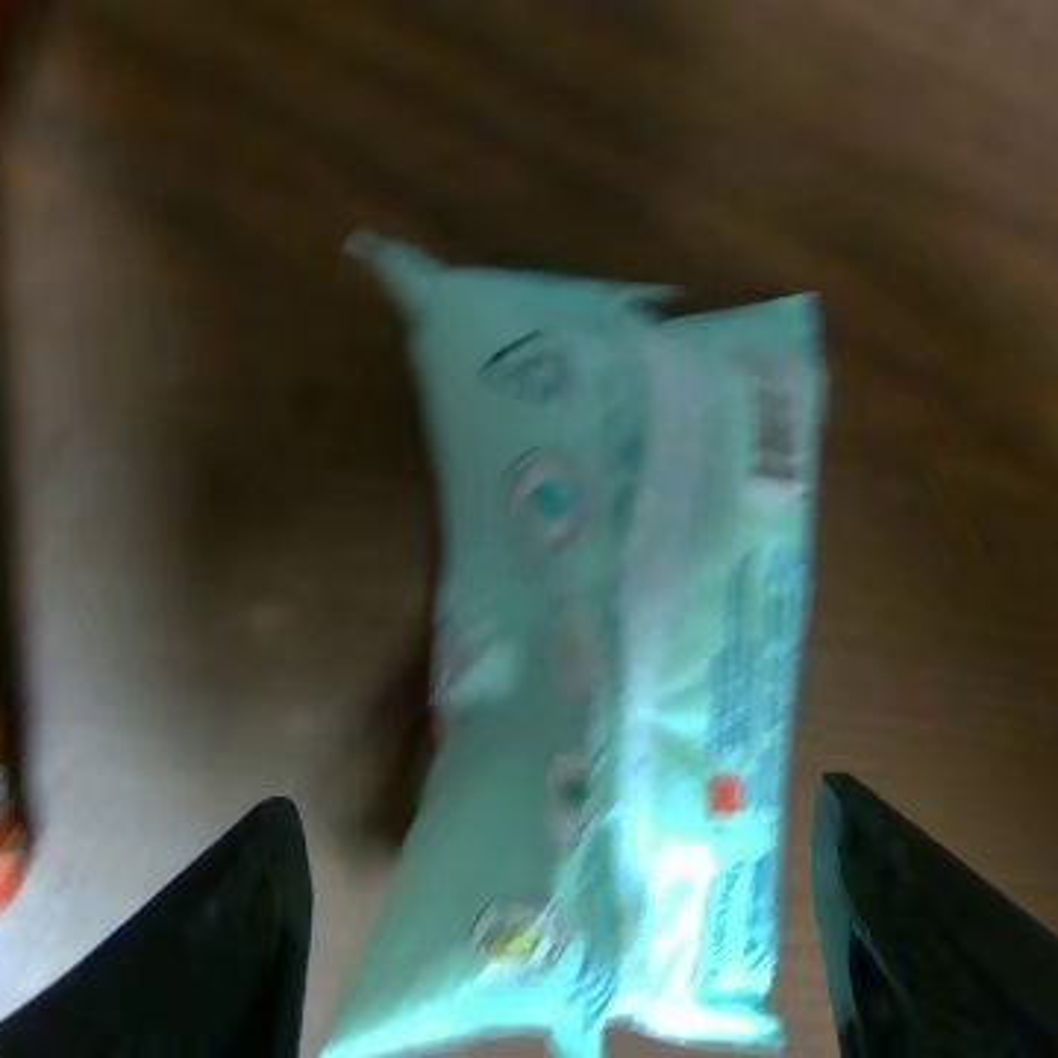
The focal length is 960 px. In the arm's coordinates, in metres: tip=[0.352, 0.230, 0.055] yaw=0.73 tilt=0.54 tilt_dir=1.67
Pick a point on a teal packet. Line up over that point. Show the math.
Teal packet: pixel (580, 912)
Spot straight below the gripper: (458, 794)
Gap right in the image ≈ 0.014 m
Gap up in the image ≈ -0.014 m
Image right, in the arm's axes = (cos(yaw), sin(yaw)) = (cos(0.73), sin(0.73)) = (0.745, 0.667)
Image up, in the arm's axes = (-sin(yaw), cos(yaw)) = (-0.667, 0.745)
Move = gap right × image right + gap up × image up = 0.014 × (0.745, 0.667) + (-0.014) × (-0.667, 0.745) = (0.020, -0.001) m
New position = tip + move = (0.352, 0.230) + (0.020, -0.001) = (0.372, 0.229) m
Distance to move = √(0.020² + (-0.001)²) = 0.02002 m
Lined up before the move (within 0.02 m)? 0.02002 ≥ 0.02, so no
